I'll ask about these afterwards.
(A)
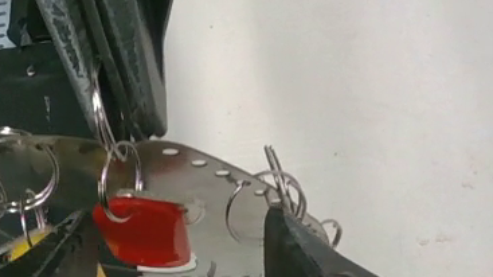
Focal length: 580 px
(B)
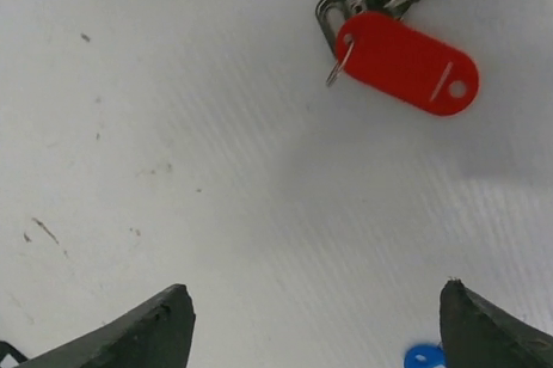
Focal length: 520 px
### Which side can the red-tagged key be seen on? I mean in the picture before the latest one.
left

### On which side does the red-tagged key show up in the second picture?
right

